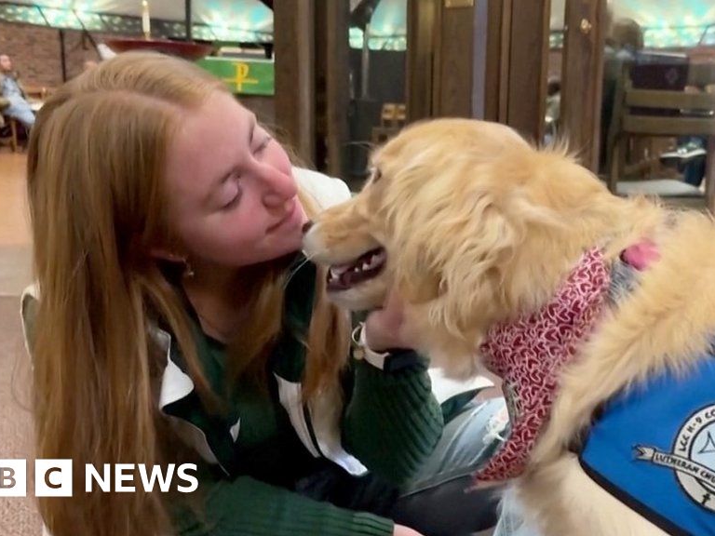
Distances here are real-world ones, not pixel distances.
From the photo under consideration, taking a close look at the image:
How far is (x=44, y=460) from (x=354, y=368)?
0.41m

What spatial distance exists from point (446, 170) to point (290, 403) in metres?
0.45

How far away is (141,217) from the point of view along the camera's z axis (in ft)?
3.36

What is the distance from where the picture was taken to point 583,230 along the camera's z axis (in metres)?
0.78

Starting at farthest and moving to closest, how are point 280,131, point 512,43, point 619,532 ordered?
point 512,43
point 280,131
point 619,532

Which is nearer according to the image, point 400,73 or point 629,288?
point 629,288

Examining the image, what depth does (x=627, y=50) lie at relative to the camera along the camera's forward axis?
2.58 metres

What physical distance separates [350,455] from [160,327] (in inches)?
13.4

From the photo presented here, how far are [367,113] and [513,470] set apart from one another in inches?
85.3

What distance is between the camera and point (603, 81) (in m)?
2.53

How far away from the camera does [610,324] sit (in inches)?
29.8

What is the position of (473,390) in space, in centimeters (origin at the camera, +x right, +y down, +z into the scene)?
(18, 19, 129)

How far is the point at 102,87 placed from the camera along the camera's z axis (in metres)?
1.03

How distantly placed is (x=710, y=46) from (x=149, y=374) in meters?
2.50

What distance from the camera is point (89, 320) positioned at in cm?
103

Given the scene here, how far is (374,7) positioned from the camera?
280 centimetres

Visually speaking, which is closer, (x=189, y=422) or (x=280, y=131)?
(x=189, y=422)

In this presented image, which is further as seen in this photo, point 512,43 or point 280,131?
point 512,43

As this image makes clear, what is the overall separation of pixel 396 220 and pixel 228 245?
0.25 m

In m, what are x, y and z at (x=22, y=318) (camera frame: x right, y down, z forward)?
(-0.47, 0.07, 1.17)

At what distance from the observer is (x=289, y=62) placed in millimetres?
2611

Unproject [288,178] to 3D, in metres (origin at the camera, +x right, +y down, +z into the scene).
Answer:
(-0.09, -0.11, 1.02)

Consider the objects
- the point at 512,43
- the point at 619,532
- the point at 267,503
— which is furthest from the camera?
the point at 512,43
